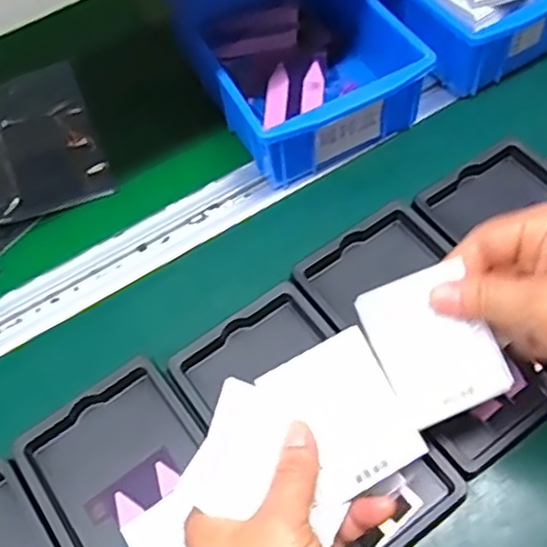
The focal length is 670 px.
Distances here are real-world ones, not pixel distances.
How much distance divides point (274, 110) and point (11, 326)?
0.239m

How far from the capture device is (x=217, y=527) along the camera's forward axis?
27.7cm

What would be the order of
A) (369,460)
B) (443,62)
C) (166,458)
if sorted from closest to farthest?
1. (369,460)
2. (166,458)
3. (443,62)

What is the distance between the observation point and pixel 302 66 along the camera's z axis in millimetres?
503

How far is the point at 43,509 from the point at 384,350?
201 mm

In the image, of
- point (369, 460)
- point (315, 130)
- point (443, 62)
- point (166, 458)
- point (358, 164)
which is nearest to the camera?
point (369, 460)

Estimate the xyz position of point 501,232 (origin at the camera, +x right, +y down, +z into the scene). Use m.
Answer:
(0.110, -0.020, 0.321)

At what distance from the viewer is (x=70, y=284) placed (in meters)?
0.453

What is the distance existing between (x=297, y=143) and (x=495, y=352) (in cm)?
19.1

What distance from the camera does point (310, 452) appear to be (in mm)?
300

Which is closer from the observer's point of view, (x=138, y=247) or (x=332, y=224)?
(x=138, y=247)

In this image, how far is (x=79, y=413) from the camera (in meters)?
0.392

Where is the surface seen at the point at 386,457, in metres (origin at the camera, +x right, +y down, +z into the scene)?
(0.053, 0.087, 0.315)

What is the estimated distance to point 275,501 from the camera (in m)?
0.273

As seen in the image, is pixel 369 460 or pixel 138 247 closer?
pixel 369 460

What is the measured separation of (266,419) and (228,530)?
5.6cm

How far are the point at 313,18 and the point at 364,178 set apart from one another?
0.257 metres

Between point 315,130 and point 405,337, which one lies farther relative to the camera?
point 315,130

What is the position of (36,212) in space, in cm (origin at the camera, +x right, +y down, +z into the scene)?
(-17.0, -4.4, 47.9)

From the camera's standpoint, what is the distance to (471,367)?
0.327 metres

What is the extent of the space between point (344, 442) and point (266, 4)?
0.376m

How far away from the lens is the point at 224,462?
29.9 cm

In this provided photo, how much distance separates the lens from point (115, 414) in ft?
1.322
